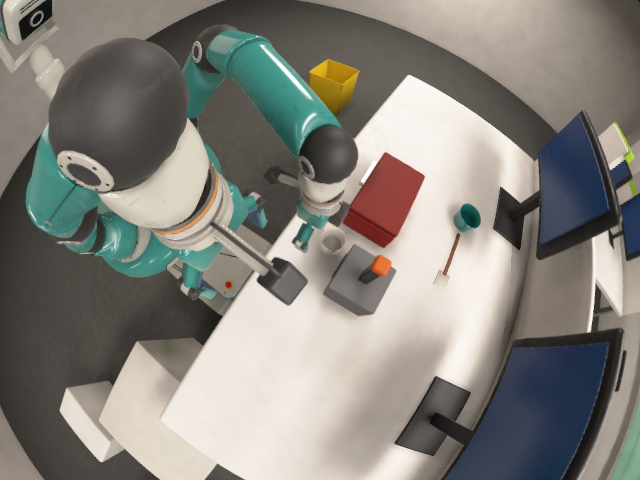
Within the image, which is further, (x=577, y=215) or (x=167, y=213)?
(x=577, y=215)

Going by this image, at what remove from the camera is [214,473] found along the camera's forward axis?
0.976m

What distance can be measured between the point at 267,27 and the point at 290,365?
4155 mm

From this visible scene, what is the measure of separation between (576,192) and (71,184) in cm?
99.1

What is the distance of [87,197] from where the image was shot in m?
0.084

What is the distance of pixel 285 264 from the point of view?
159mm

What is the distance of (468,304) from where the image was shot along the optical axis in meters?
0.723

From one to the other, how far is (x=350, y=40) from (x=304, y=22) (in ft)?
3.090

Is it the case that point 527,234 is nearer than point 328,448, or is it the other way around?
point 328,448

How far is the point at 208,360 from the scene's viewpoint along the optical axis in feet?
1.992

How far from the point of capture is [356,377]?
0.627 m

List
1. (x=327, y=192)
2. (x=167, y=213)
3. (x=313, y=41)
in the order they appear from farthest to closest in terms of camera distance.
(x=313, y=41)
(x=327, y=192)
(x=167, y=213)

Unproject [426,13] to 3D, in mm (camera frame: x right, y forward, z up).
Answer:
(1760, 2512, 3743)

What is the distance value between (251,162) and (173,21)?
15.135 feet

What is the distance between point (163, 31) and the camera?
2.727 metres

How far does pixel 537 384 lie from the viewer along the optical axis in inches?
12.18

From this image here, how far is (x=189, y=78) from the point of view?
1.087 feet

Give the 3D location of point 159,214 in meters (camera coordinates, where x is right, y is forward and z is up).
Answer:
(-0.083, 0.107, 0.013)

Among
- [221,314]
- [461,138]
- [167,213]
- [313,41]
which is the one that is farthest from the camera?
[313,41]

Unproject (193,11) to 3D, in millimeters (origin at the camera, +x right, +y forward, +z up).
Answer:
(-2650, 2997, 4787)

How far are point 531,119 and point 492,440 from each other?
4.470 m

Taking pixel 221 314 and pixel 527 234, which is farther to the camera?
pixel 221 314

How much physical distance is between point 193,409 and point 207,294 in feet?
1.959
